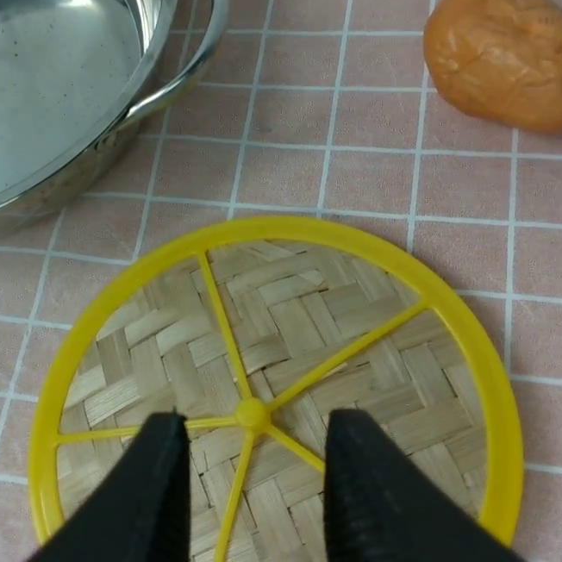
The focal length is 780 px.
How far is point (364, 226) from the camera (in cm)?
41.3
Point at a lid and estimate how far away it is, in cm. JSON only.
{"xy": [281, 328], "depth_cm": 36.9}
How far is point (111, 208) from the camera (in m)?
0.450
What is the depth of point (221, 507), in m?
0.337
